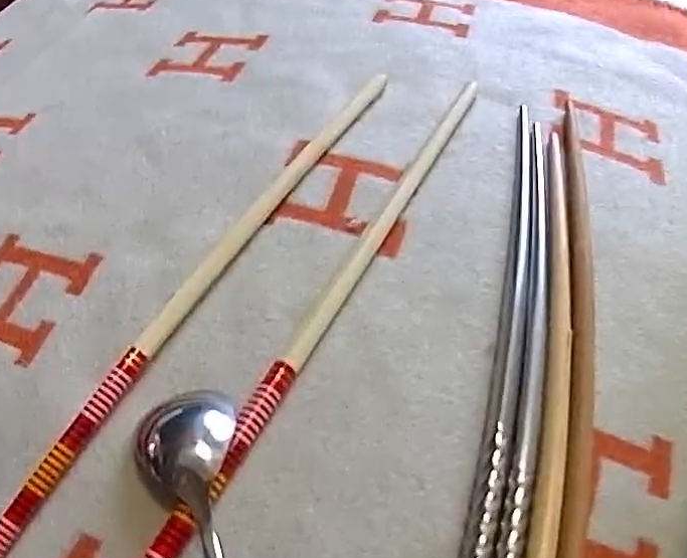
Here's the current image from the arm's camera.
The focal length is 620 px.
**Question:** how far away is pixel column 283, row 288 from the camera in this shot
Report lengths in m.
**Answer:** Approximately 0.174 m

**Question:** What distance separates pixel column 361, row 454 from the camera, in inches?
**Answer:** Approximately 5.5 in

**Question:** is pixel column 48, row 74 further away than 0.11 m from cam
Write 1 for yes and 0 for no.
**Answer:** 1

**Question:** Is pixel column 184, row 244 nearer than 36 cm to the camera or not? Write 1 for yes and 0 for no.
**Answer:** 1

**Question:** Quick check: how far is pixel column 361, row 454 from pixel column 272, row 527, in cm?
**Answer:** Approximately 2.7 cm

